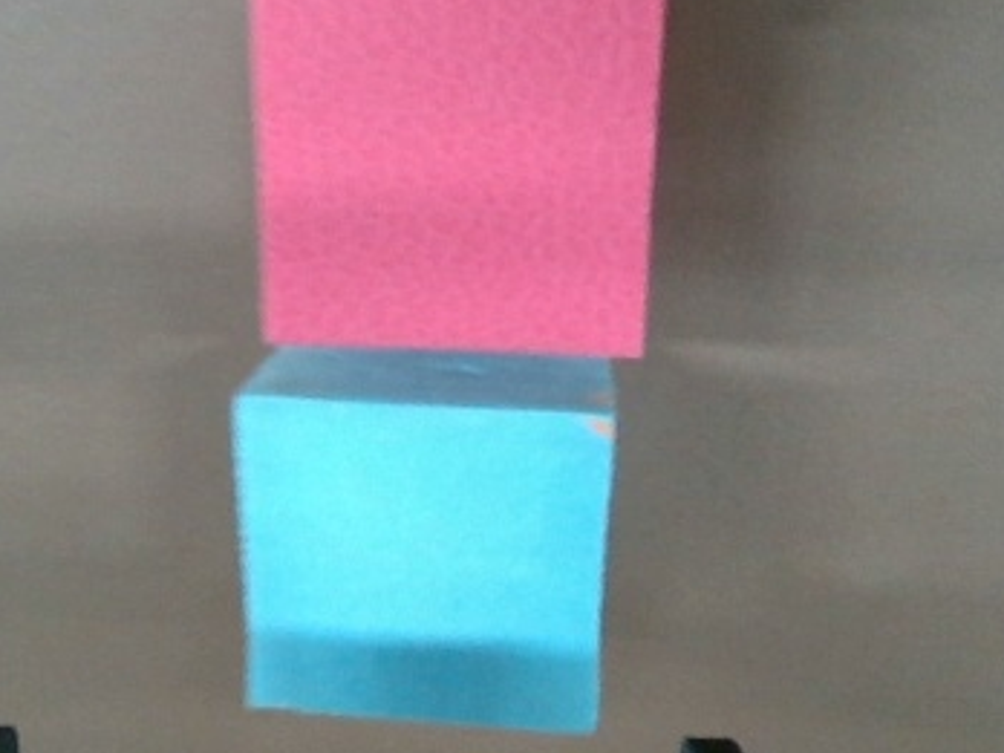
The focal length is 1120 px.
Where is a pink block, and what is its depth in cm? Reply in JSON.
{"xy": [454, 96], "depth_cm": 15.9}
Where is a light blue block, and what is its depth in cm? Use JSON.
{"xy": [422, 489], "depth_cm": 17.5}
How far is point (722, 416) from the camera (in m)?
0.228
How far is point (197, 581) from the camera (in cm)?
25.2
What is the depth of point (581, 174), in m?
0.161
